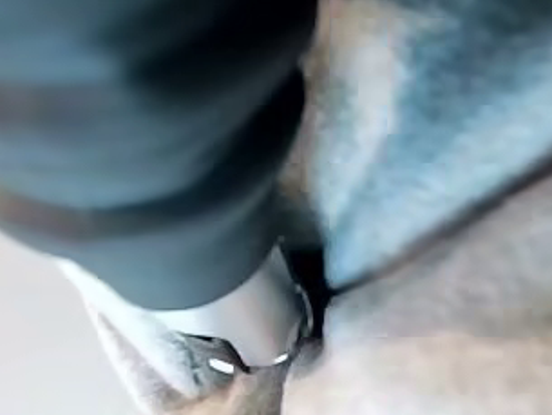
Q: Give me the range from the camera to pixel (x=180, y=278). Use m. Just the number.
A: 0.089
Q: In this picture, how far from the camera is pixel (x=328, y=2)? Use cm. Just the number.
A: 7.3
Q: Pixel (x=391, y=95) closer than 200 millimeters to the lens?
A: Yes.
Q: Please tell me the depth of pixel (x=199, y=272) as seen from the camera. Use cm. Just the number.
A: 8.6
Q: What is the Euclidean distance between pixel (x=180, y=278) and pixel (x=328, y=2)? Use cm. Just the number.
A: 4.4
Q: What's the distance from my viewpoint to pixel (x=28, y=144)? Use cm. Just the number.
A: 6.9
